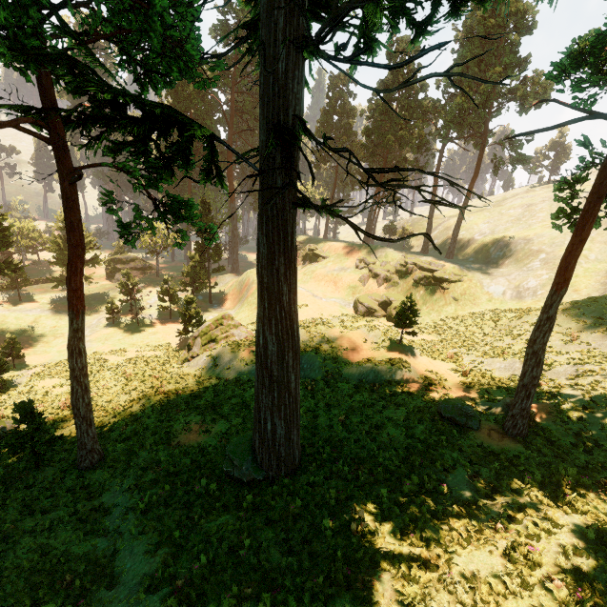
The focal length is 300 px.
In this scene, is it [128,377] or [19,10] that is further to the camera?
[128,377]

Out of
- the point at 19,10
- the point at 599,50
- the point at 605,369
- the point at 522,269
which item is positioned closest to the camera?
the point at 19,10

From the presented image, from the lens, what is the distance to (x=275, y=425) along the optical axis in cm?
1146

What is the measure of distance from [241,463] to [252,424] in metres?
3.95

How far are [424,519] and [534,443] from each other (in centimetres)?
639

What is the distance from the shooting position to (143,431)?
1615 centimetres

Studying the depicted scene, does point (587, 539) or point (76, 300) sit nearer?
point (587, 539)

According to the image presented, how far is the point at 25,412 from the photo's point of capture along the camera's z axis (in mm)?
13500

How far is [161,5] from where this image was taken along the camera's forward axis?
757cm

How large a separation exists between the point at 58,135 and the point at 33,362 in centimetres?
3153

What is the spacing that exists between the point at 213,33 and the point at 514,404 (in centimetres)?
7050

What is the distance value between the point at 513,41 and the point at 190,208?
144ft

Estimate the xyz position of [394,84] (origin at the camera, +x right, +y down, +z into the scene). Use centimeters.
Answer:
(1333, -3224, 4476)

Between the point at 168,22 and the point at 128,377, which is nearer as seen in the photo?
the point at 168,22

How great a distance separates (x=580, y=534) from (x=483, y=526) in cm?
215

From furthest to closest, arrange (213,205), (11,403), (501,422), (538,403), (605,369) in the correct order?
(213,205) > (11,403) > (605,369) > (538,403) > (501,422)

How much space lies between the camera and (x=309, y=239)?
65.5 m

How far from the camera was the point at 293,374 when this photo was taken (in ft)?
36.9

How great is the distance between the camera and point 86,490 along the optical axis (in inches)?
506

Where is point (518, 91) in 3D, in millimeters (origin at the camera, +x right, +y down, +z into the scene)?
(24421, -24090, 34476)

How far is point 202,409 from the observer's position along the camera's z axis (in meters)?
17.8

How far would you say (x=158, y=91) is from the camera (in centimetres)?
1208

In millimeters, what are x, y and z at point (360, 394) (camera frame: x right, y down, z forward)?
(3143, 4966, 16737)
